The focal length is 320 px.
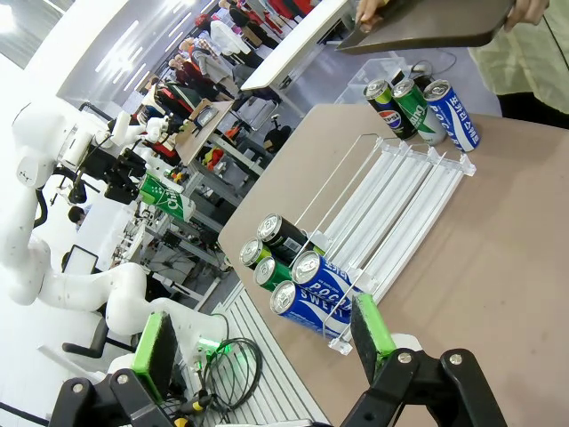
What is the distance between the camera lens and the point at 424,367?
0.304 feet

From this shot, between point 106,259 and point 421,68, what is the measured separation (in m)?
3.04

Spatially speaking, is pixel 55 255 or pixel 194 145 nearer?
pixel 194 145

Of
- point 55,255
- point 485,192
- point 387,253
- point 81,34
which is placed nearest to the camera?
point 485,192

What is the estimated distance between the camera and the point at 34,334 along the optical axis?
2.38 metres

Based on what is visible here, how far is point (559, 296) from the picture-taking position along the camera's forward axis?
28.2 centimetres

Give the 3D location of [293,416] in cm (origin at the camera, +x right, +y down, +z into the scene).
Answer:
(2.0, 45.0, 64.9)

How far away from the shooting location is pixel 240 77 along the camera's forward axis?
427.9 cm

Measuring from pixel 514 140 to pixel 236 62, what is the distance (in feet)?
15.30

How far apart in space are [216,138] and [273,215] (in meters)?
1.93

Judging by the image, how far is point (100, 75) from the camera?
3934 mm

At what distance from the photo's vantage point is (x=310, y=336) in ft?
1.86

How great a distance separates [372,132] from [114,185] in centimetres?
59.8

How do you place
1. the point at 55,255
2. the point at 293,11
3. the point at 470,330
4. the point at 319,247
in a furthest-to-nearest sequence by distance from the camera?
the point at 293,11
the point at 55,255
the point at 319,247
the point at 470,330

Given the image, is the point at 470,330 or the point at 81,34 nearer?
the point at 470,330

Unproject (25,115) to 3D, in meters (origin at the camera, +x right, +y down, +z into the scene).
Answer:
(-0.495, -0.201, 0.448)

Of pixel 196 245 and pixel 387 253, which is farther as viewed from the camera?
pixel 196 245

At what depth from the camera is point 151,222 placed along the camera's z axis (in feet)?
8.92

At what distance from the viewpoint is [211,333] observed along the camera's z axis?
38.74 inches

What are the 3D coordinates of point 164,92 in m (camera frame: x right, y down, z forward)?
(-1.529, -1.635, 3.702)

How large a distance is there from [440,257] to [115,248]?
107.97 inches

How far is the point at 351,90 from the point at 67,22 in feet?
12.22

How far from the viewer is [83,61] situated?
335.6cm
